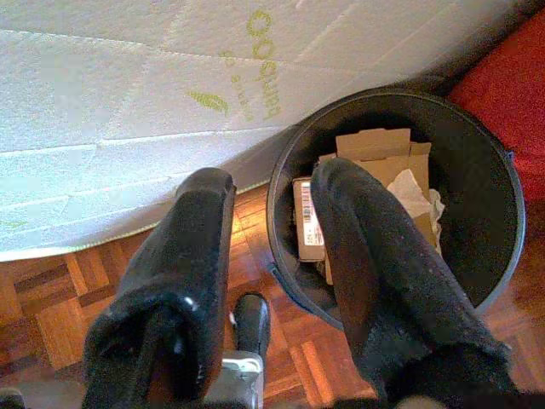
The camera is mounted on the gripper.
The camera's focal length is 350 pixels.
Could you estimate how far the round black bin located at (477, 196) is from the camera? It's about 17.9 inches away.
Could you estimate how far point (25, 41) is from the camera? It's about 6.1 inches away.
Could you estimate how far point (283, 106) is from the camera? It's about 13.9 inches away.
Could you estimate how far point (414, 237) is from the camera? It's about 2.5 inches away.
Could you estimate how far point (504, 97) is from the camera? It's about 14.8 inches away.
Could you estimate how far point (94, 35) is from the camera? It's about 6.6 inches away.
